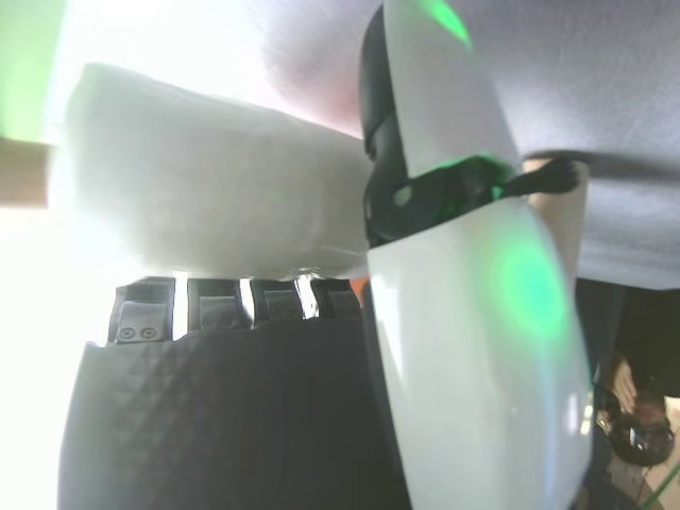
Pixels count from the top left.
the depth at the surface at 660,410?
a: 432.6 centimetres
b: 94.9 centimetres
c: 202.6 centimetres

b

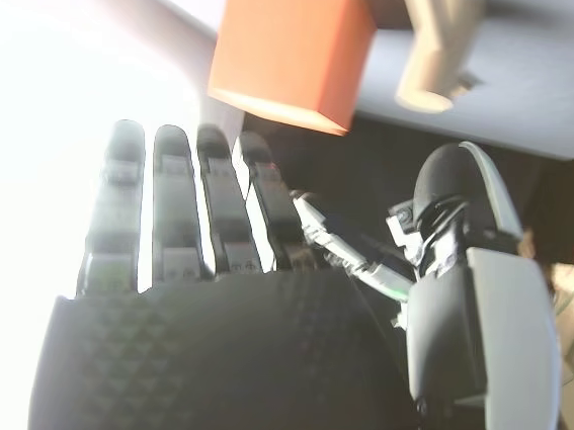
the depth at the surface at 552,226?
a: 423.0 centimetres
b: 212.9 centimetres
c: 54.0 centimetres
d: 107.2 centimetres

d

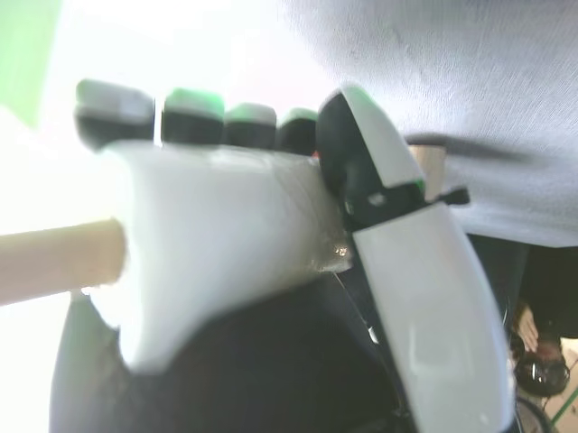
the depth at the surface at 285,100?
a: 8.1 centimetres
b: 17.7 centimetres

b

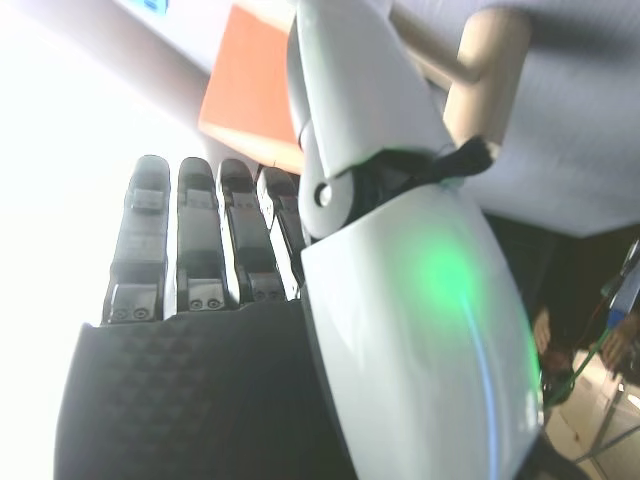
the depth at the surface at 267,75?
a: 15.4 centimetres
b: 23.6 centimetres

b

